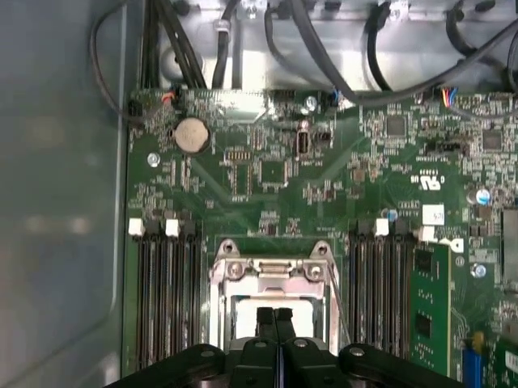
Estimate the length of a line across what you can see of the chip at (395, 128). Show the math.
Physical size ≈ 1.2 cm
Edges: (395, 115), (395, 136)
Size in the image = 136 − 115 = 21 px
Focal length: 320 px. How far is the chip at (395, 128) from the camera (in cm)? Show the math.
Distance = focal length × physical size / size in the image = 320 × 1.2 / 21 = 18.3 cm
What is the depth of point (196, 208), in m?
0.193
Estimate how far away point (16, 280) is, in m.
0.111
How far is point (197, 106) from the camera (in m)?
0.196
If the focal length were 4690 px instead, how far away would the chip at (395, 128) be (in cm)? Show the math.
Distance = focal length × physical size / size in the image = 4690 × 1.2 / 21 = 268.0 cm
